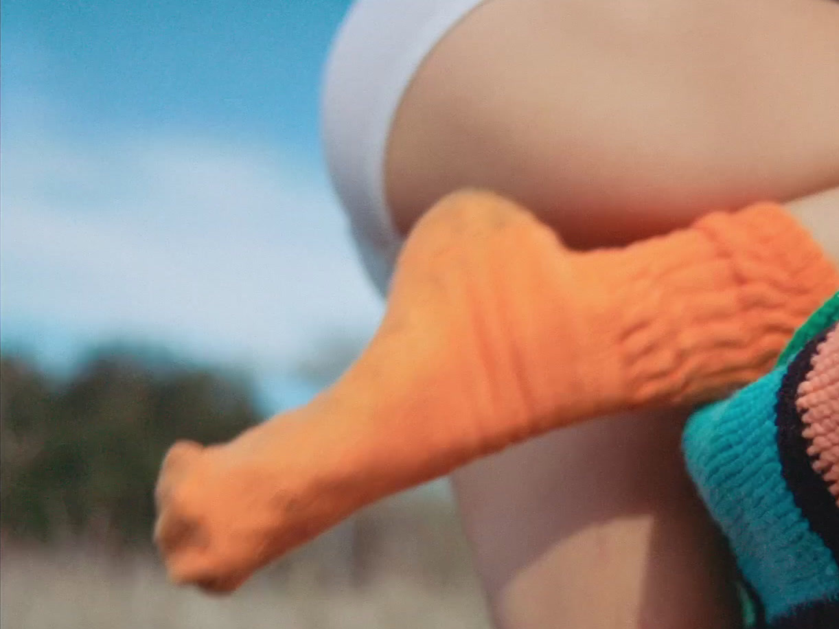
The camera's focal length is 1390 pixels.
Query: How far does the camera sit from the orange sock? Round it.
Result: around 67 cm
Query: Could you estimate how far the spot at pixel (470, 312) is from the camera? Round it.
Result: around 67 cm
Query: Give me the range from the camera to the spot at pixel (710, 174). Round it.
Result: around 74 cm
Query: Is the spot at pixel (607, 119) at less than 40 cm from the camera?
Result: no
Query: Report the depth value at the spot at pixel (472, 143). Round it.
Result: around 74 cm
Query: Could you work out the distance between the spot at pixel (607, 119) and the orange sock at (492, 365)? Round it.
Result: around 15 cm
